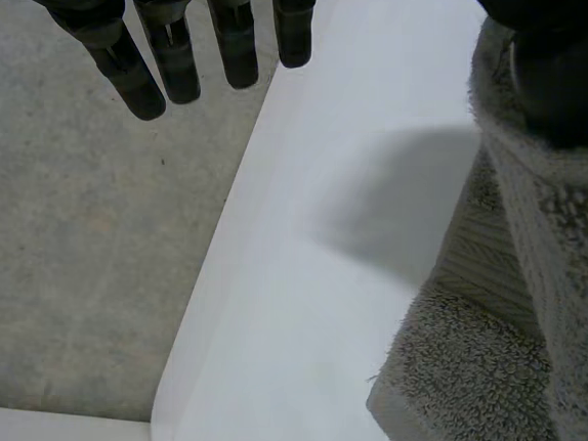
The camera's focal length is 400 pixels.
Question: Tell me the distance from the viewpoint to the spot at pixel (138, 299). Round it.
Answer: In camera coordinates, the spot at pixel (138, 299) has a depth of 56 cm.

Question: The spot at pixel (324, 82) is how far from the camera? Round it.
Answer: The spot at pixel (324, 82) sits 39 cm from the camera.

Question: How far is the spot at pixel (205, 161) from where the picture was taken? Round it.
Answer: The z-distance from the camera to the spot at pixel (205, 161) is 57 cm.

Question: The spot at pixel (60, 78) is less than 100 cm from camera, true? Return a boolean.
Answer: true

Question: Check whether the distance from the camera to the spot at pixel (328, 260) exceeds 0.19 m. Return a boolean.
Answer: true

